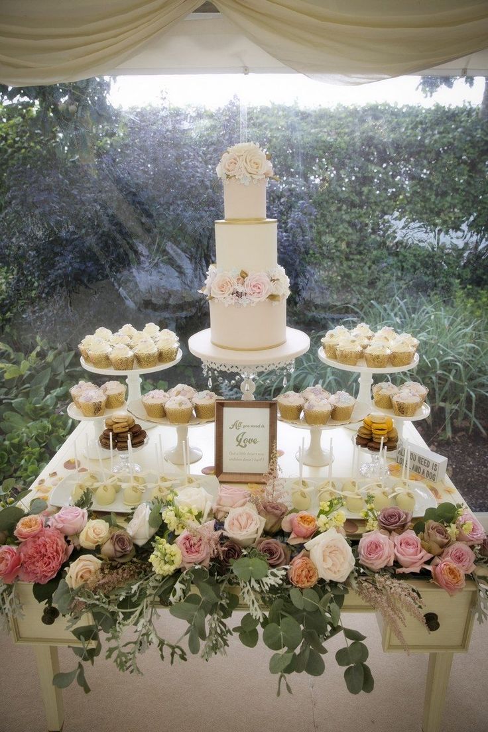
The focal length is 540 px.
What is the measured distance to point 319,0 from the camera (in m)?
2.42

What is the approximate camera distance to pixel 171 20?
2412mm

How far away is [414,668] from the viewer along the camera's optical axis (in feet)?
8.02

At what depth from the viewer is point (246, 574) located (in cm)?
156

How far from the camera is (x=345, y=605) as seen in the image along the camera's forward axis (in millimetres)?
1730

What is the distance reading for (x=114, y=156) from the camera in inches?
116

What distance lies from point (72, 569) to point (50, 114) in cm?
240

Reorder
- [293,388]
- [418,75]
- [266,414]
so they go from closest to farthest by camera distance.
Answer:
[266,414], [418,75], [293,388]

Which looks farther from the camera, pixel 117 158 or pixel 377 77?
pixel 117 158

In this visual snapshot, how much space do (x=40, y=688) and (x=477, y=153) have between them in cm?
339

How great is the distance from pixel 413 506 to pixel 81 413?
1.48 metres

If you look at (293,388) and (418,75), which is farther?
(293,388)

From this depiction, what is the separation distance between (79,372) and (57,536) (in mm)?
1817

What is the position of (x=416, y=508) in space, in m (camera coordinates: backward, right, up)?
(-2.00, 0.64, -0.53)

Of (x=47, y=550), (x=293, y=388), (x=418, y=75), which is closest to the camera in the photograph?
(x=47, y=550)

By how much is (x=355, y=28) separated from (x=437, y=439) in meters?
2.32

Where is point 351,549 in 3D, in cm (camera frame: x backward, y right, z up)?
(-164, 33, -56)

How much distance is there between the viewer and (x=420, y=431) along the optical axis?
340cm

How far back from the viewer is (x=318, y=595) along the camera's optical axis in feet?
5.24

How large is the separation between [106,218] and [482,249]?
7.13 feet

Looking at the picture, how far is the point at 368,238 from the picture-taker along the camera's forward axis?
10.3 feet

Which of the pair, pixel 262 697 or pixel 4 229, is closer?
pixel 262 697

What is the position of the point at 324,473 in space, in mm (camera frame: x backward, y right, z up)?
(-2312, 346, -460)
